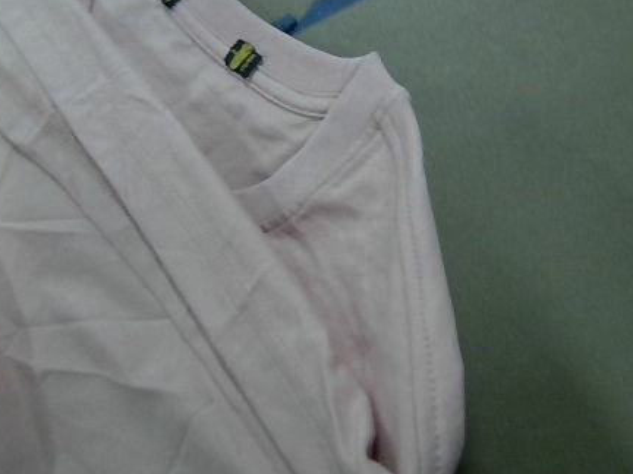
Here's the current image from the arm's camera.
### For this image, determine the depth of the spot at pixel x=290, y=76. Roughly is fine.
~27 cm

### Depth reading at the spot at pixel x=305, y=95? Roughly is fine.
~27 cm

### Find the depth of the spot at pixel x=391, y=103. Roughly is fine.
~26 cm

